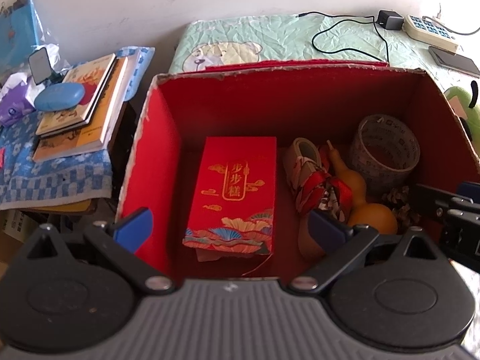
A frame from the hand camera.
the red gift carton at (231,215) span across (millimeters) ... 80
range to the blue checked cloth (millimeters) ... 348
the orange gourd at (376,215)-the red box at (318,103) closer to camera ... orange gourd
